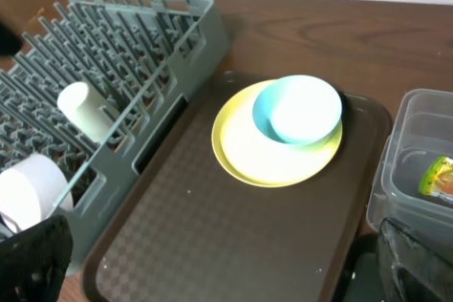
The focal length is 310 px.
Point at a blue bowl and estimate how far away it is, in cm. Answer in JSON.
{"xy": [297, 103], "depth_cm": 47.0}
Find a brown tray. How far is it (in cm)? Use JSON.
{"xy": [213, 240], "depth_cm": 39.6}
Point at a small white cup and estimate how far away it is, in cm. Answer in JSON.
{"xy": [32, 183], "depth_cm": 39.7}
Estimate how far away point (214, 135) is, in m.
0.468
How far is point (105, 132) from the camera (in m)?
0.502
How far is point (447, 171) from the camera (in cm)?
33.9
